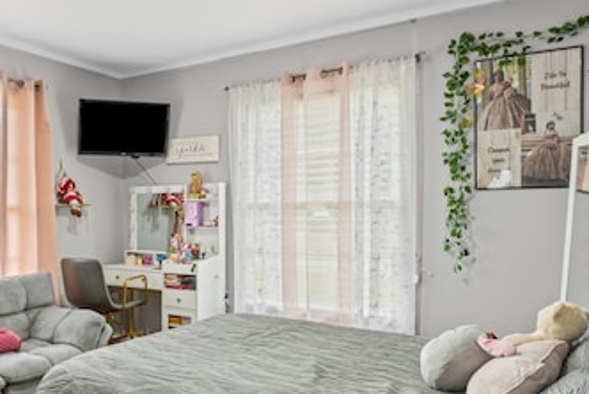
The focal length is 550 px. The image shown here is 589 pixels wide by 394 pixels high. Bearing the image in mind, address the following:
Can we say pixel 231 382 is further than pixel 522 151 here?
No

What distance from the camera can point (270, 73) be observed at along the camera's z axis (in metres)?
4.57

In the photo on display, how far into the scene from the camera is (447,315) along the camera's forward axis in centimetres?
398

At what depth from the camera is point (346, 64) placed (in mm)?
4213

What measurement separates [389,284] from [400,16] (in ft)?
6.09

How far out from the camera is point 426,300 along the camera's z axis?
403 cm

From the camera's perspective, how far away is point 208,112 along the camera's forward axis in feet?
15.9

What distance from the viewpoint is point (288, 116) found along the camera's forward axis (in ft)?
14.5

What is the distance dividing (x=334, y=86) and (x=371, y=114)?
37 centimetres

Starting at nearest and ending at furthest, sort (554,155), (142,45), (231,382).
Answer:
(231,382) < (554,155) < (142,45)

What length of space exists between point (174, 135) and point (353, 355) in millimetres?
2946

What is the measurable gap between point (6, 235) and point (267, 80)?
240 centimetres

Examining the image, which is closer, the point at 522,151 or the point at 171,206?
the point at 522,151

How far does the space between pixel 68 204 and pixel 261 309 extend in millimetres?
1857

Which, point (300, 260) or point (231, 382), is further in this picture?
point (300, 260)

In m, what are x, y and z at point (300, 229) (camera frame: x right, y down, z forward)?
(0.02, 0.25, 4.39)

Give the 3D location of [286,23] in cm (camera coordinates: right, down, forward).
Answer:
(-8, -126, 409)

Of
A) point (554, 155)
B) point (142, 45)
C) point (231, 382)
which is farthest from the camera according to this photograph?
point (142, 45)

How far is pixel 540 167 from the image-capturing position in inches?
146

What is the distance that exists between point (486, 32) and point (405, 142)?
844 millimetres

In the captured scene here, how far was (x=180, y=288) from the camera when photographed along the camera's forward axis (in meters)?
4.51

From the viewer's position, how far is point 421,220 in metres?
4.04

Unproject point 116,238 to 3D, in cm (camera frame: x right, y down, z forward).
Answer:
(-172, 41, 515)
